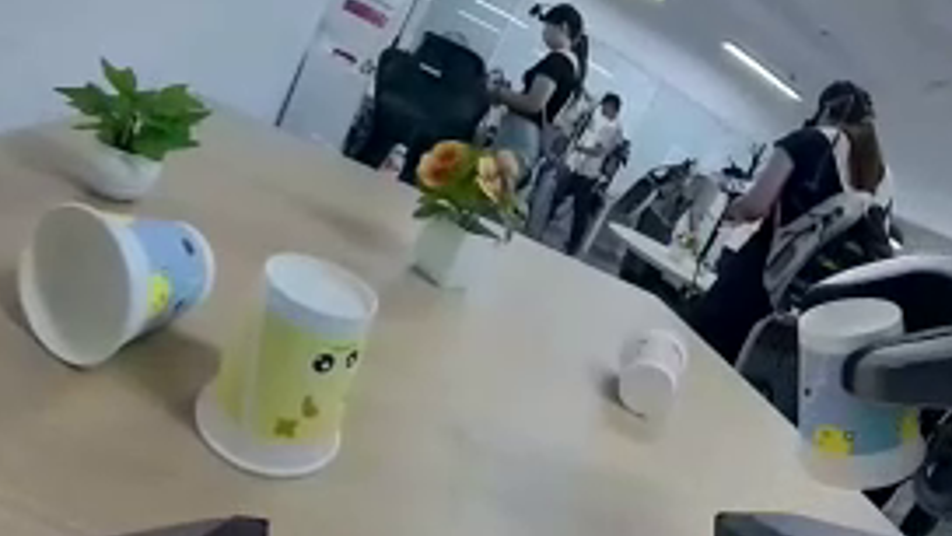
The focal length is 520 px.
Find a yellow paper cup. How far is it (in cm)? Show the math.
Position in the image: (267, 415)
Opposite edges: (229, 350), (351, 383)
Size in pixels = sqrt((351 - 229)^2 + (383 - 350)^2) = 126 px
Real size: about 5.5 cm
Distance from the camera = focal length * real size / size in pixels = 520 * 5.5 / 126 = 22.7 cm
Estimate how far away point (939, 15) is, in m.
3.495
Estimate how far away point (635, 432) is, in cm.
44.7
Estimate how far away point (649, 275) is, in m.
2.503
